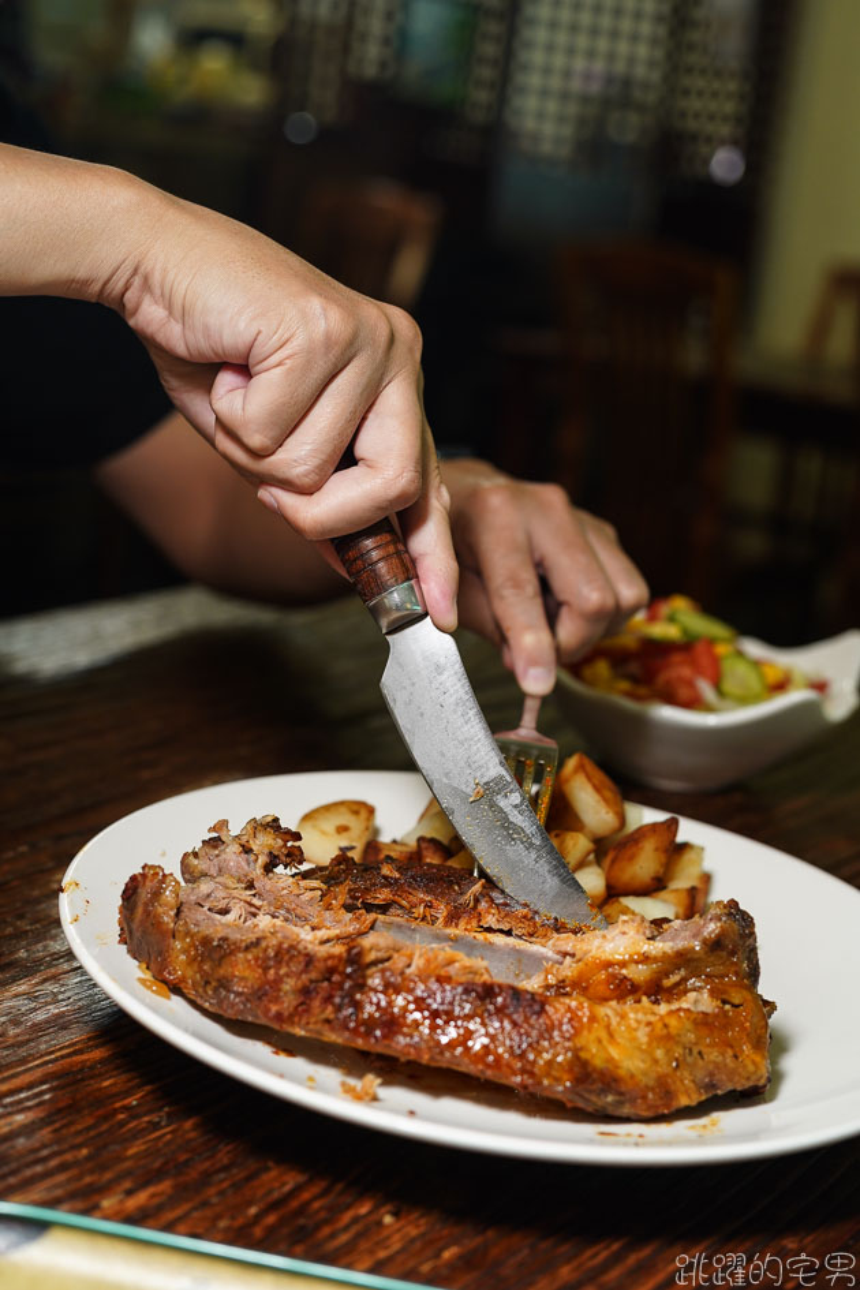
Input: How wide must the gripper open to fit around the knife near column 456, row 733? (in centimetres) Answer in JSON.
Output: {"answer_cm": 2.7}
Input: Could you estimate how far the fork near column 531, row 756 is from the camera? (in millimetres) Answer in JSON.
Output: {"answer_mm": 797}
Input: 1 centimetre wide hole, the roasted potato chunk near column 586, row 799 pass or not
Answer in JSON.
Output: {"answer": false}
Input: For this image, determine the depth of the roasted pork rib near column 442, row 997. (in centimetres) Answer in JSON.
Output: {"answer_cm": 62.1}
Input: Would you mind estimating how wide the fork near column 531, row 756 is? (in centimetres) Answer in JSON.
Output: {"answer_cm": 2.0}
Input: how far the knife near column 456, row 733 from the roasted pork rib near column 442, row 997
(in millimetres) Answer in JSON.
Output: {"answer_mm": 115}
